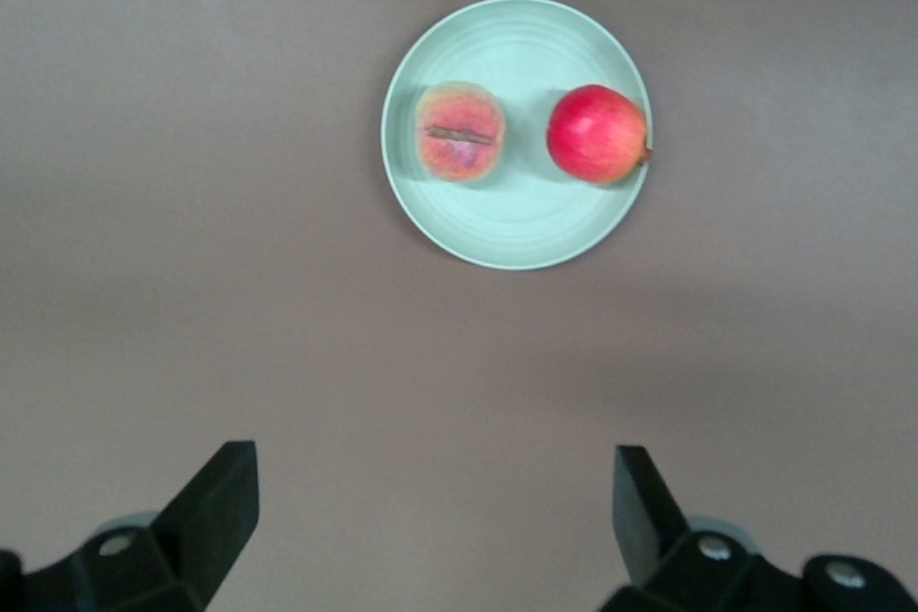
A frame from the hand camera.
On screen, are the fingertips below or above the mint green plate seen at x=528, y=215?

below

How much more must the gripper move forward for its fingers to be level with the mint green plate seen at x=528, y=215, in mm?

~385 millimetres

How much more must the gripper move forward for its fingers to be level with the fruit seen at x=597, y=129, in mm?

~311 millimetres

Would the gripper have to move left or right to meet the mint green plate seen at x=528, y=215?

right

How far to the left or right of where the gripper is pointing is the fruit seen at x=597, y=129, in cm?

right: 10.2 centimetres

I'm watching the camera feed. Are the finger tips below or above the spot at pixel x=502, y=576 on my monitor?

above

